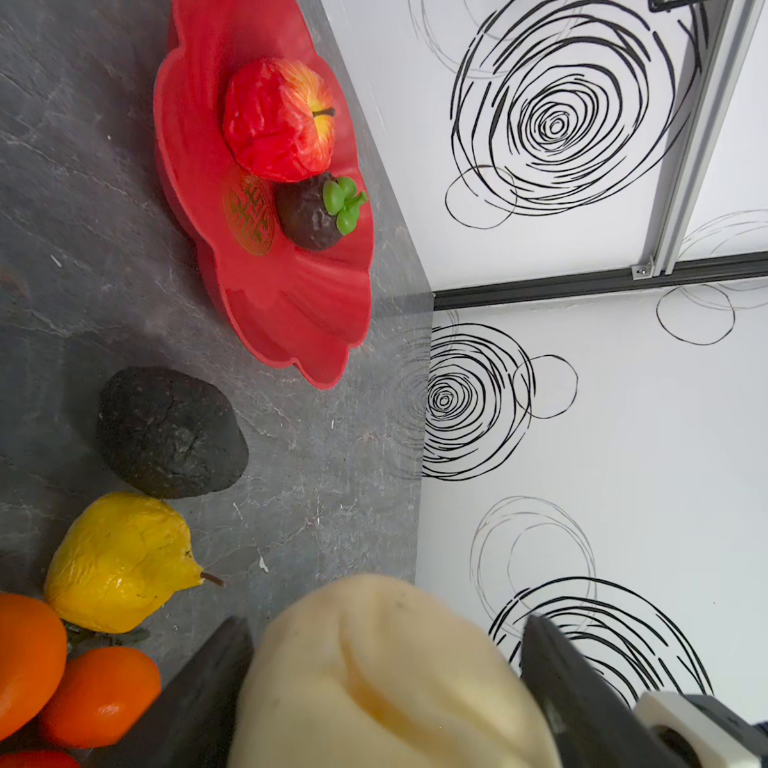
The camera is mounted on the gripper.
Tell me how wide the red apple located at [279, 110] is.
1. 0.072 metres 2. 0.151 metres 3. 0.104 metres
1
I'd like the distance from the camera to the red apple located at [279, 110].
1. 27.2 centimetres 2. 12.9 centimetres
1
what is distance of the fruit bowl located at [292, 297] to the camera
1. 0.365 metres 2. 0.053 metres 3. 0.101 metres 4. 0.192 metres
1
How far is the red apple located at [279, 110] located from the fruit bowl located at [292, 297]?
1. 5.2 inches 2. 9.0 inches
1
